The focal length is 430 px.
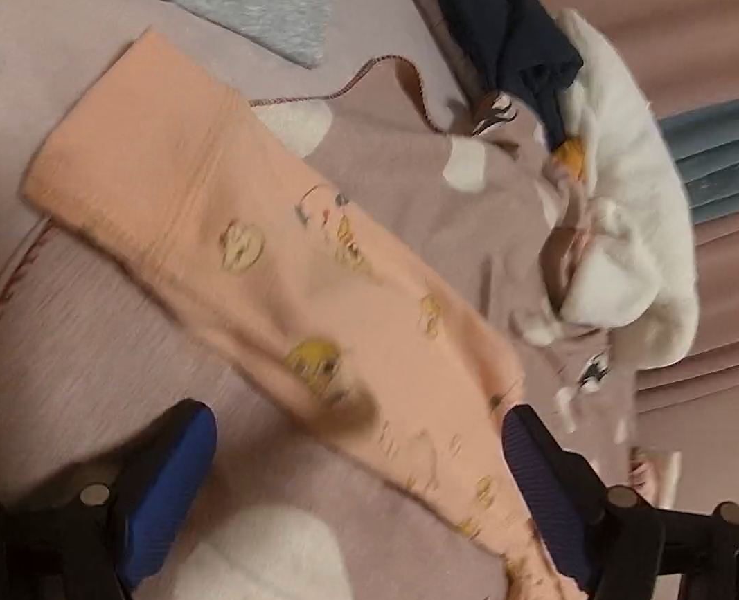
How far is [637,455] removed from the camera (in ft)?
2.61

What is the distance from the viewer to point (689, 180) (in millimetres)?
993

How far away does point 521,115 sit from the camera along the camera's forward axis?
1.367ft

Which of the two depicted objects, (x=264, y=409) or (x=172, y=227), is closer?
(x=172, y=227)

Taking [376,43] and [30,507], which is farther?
[376,43]

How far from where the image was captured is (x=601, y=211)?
1.622ft

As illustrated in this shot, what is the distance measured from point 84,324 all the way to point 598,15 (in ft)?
4.32

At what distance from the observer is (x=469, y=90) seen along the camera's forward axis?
16.77 inches

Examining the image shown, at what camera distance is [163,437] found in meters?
0.09

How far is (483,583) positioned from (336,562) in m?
0.16

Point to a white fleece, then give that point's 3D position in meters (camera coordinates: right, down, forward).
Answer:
[625, 232], at (0.340, -0.090, 0.489)

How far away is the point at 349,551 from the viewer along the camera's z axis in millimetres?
156

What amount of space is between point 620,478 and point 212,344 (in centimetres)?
86.2

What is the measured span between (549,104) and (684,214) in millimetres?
269

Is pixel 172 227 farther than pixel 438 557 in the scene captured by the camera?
No

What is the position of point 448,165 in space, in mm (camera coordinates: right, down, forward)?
(58, -100, 301)

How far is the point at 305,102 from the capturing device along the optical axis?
0.20 m

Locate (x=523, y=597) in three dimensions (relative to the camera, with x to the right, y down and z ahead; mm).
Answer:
(113, 217, 240)
